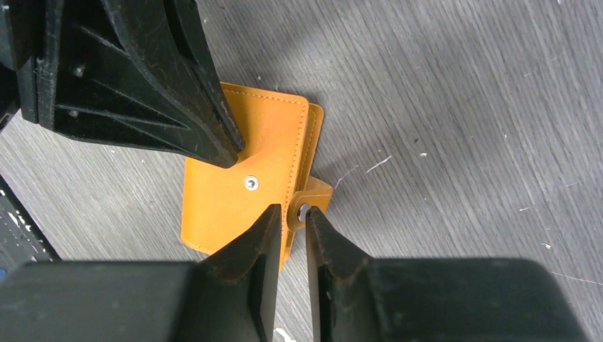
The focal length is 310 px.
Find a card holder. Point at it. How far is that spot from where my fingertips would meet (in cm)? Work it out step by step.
Where the fingertips would meet: pixel (291, 212), depth ≈ 14.9 cm
Card holder: pixel (229, 194), depth ≈ 17.8 cm
Forward = object depth - fingertip depth = 17.8 - 14.9 = 2.9 cm
Right of the fingertips ≈ -3.6 cm
Down from the fingertips ≈ -0.7 cm
Total distance = √(forward² + right² + down²) = √(2.9² + (-3.6)² + (-0.7)²) = 4.7 cm
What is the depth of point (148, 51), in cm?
8.7
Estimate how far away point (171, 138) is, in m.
0.144
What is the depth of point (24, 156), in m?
0.232
